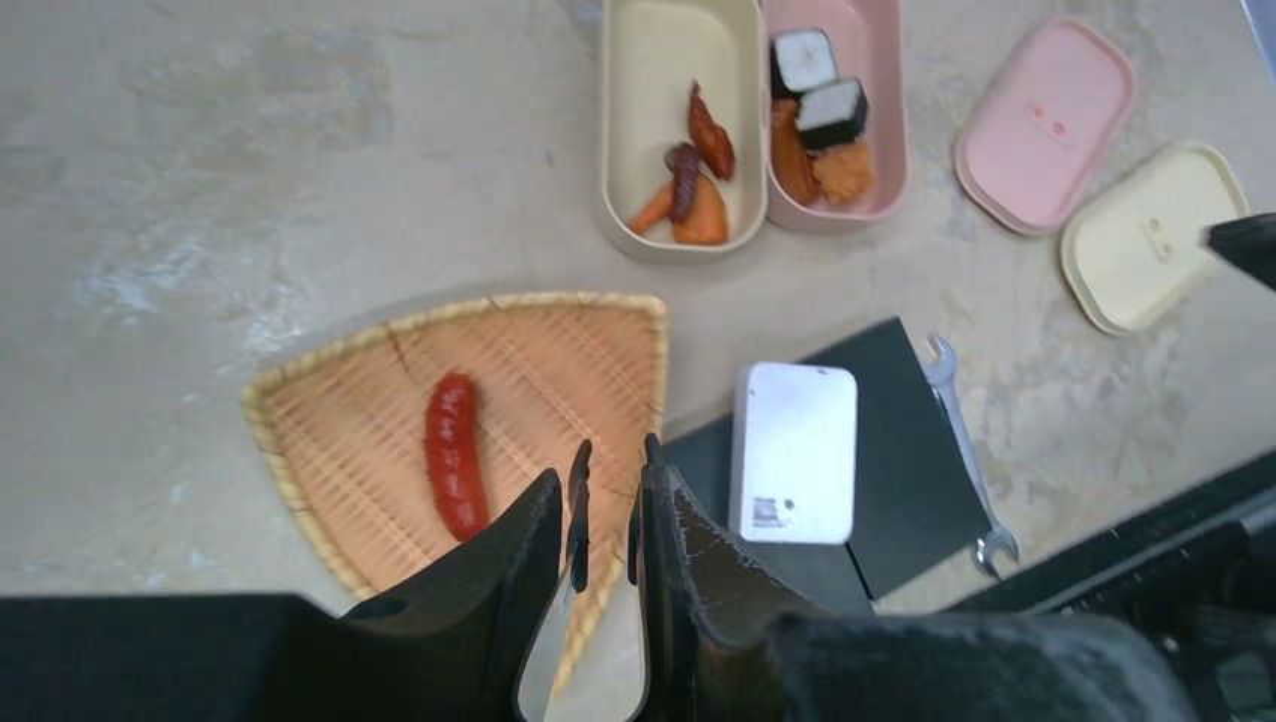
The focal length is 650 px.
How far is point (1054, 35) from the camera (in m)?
0.506
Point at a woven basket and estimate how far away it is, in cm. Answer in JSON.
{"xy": [560, 352], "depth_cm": 37.8}
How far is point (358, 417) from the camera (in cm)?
35.8
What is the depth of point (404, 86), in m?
0.402
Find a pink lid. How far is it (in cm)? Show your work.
Pixel: (1043, 127)
Opposite edges: (989, 90), (1099, 158)
Size in pixels = sqrt((1099 - 989)^2 + (158 - 90)^2) = 129 px
Actual size: about 10.3 cm
Distance from the camera = focal length * actual size / size in pixels = 650 * 10.3 / 129 = 51.9 cm
